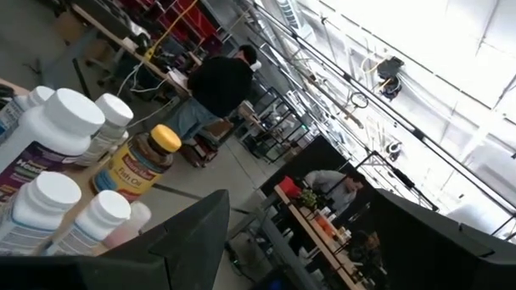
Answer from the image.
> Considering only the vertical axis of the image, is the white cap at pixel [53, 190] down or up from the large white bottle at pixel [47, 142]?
Down
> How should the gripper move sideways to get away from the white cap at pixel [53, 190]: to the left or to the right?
Right
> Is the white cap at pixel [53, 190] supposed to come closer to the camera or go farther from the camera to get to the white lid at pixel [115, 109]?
Farther
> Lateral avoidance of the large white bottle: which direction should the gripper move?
Right
